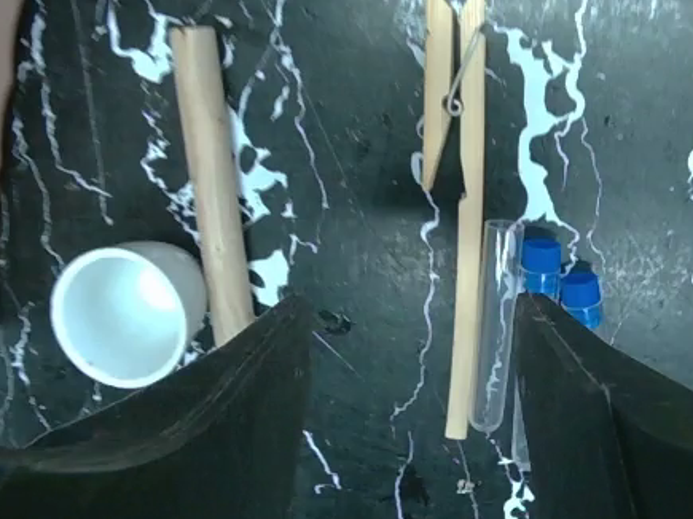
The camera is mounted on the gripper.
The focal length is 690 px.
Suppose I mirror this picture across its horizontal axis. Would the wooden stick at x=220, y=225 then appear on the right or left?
left
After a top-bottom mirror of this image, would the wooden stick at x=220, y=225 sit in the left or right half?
left
